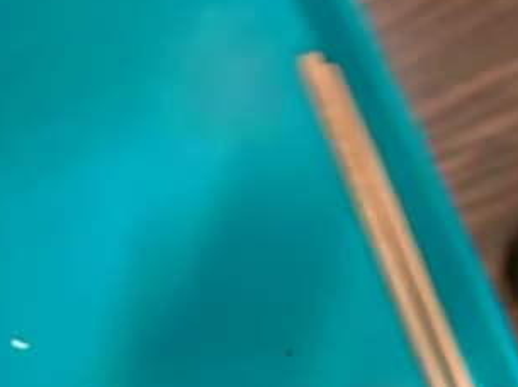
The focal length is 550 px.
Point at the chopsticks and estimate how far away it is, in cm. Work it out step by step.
Position in the image: (391, 245)
Edges: (392, 298), (432, 282)
Size in pixels = sqrt((432 - 392)^2 + (298 - 282)^2) = 43 px
Physical size: about 1.6 cm
Distance = focal length * physical size / size in pixels = 550 * 1.6 / 43 = 20.5 cm
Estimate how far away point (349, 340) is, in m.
0.211
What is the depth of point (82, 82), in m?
0.194
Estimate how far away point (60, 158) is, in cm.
19.6
